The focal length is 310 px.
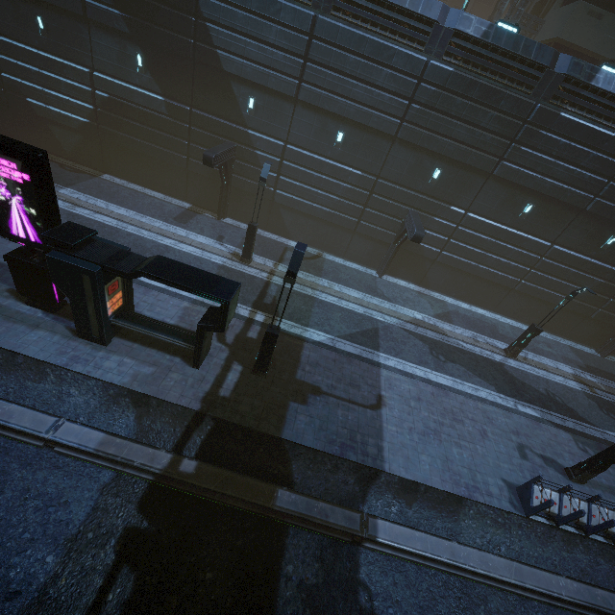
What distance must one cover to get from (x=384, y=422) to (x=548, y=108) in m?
17.8

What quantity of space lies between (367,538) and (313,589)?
206 cm

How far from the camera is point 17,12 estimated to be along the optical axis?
17.1 m

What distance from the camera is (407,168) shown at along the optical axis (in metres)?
18.5

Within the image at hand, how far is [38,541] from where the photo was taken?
25.9 feet

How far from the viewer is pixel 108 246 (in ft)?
33.8

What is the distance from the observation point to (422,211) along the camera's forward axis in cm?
1983

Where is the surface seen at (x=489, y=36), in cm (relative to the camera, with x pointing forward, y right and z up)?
(1501, 889, 1320)

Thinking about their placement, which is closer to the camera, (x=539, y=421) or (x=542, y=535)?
(x=542, y=535)

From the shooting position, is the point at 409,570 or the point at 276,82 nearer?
the point at 409,570

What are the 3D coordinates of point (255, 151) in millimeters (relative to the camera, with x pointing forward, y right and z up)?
(19141, -3260, 9720)

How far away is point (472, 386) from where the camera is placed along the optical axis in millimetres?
15961

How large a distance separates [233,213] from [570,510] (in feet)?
76.5

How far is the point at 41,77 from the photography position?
18594 millimetres

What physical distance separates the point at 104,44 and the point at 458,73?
1938 cm

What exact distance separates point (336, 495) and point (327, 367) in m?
5.00

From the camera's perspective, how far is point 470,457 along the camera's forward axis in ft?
41.1

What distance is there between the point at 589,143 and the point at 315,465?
833 inches

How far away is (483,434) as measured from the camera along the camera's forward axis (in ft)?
44.9

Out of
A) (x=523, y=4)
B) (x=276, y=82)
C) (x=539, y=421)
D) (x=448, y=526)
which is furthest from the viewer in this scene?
(x=523, y=4)

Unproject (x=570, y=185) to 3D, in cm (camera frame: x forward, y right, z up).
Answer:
(1772, 1514, 700)

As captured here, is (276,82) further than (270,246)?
No

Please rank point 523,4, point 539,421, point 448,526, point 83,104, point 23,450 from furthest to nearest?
1. point 523,4
2. point 83,104
3. point 539,421
4. point 448,526
5. point 23,450
